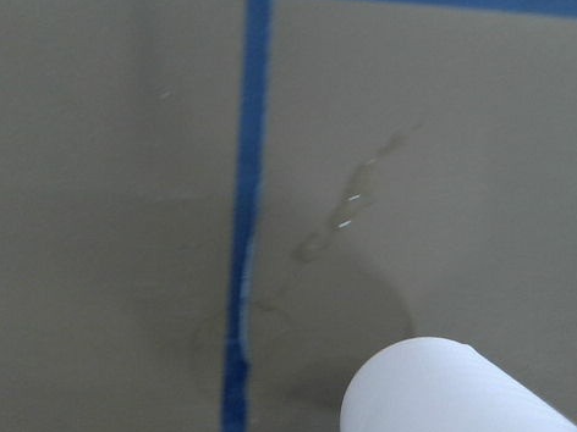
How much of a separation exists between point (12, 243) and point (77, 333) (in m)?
0.041

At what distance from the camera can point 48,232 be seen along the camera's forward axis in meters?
0.214

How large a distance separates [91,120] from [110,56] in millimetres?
24

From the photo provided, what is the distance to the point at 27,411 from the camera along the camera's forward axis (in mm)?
219

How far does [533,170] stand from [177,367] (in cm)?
16.2

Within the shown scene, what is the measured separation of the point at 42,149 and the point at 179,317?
8.0cm

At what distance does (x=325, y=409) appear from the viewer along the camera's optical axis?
22.9 centimetres

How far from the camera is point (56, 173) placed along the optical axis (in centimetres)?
21.2

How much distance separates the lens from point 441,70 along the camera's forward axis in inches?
8.63

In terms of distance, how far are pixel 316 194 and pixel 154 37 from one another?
8.3cm

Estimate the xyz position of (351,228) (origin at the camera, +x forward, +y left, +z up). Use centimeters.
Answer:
(22.3, -2.5, -0.5)

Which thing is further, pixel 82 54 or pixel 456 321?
pixel 456 321

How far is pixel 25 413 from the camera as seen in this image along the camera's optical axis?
0.719ft

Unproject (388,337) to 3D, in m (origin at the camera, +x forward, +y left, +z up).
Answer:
(0.228, -0.040, -0.049)

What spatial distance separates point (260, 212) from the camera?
0.219m

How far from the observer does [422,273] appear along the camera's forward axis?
22.7 cm

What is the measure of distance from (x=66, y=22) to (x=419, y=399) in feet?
0.575

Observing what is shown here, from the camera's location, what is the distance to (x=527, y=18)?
0.220 m

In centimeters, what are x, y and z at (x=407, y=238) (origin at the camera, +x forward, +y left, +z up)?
(22.5, -4.7, -0.9)
